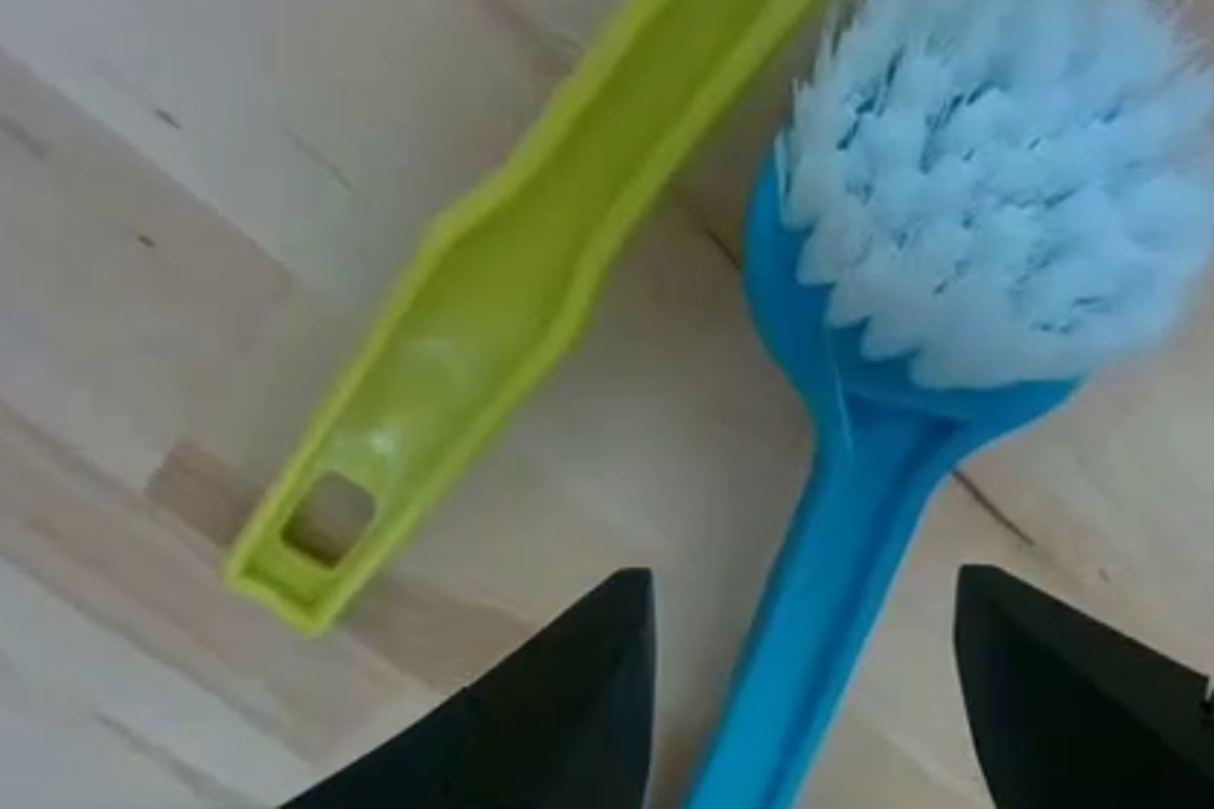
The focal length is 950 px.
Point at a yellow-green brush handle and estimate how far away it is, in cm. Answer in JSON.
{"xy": [481, 321], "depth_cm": 10.6}
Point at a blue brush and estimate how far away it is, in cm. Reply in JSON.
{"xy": [997, 205], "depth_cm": 7.5}
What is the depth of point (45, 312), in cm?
12.2
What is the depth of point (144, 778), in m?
0.16
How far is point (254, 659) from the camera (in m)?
0.15
